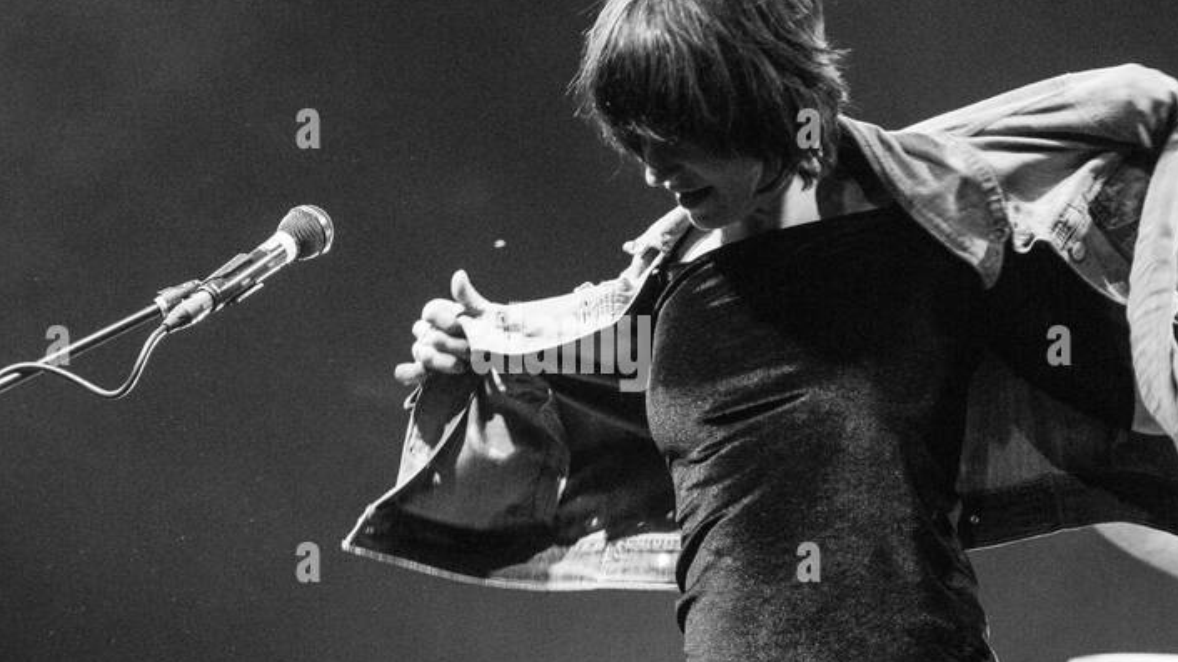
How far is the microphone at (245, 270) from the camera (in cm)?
333.0
